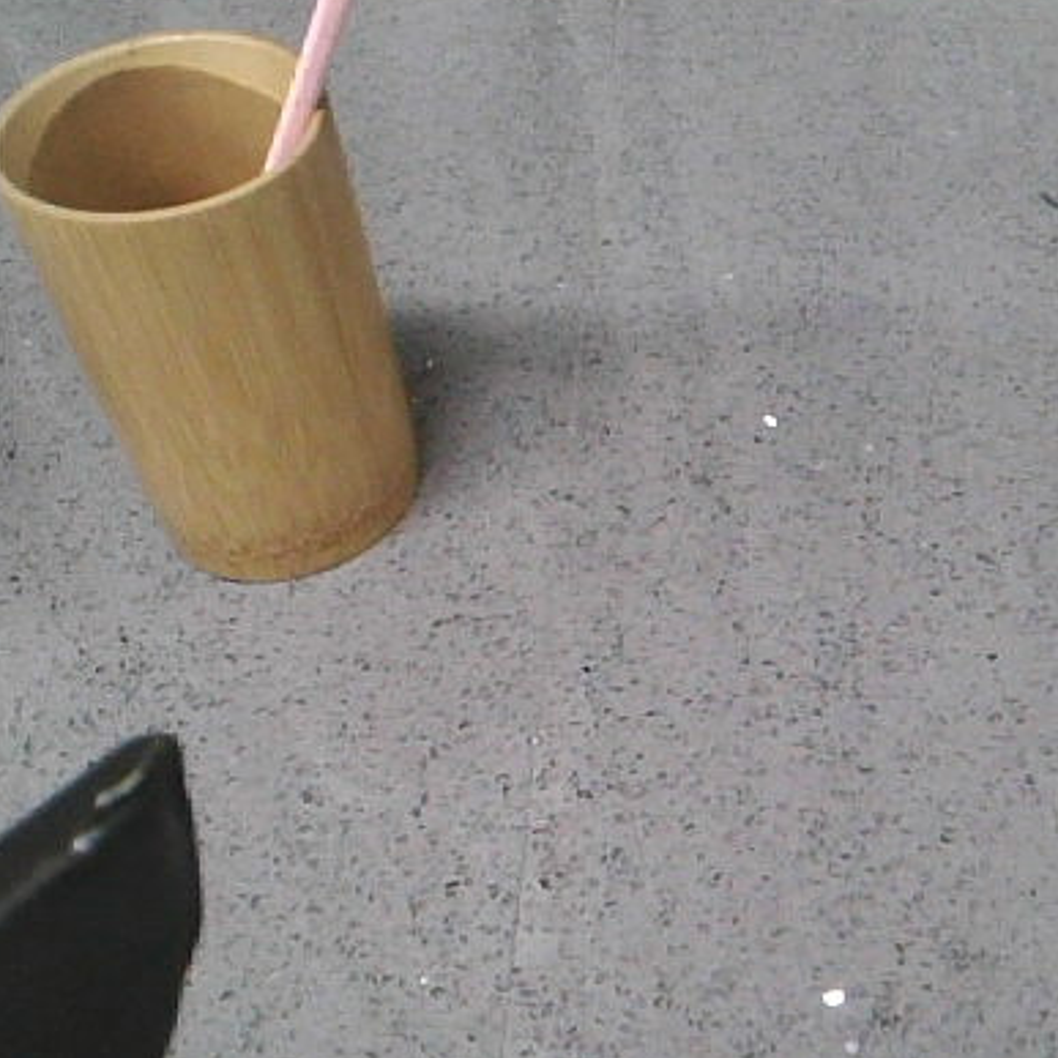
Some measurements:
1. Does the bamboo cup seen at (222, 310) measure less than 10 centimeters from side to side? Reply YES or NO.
YES.
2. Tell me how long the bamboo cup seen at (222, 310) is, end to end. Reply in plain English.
The real-world length of the bamboo cup seen at (222, 310) comes to approximately 14.8 centimeters.
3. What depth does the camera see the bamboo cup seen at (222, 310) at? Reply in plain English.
The image puts the bamboo cup seen at (222, 310) at a depth of 31.0 centimeters.
